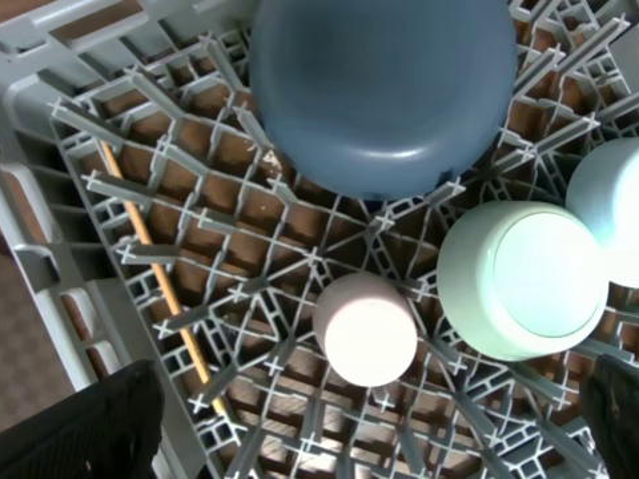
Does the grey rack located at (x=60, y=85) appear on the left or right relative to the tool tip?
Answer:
Should be left.
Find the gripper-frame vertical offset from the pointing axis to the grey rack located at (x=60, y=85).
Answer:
It's 4.0 cm up.
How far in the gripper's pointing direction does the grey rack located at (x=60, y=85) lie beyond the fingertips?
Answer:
28.0 cm in the pointing direction.
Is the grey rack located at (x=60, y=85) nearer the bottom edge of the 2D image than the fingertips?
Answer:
No.
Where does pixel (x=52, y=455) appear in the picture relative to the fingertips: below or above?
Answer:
Pixel (x=52, y=455) appears below the fingertips in the picture.
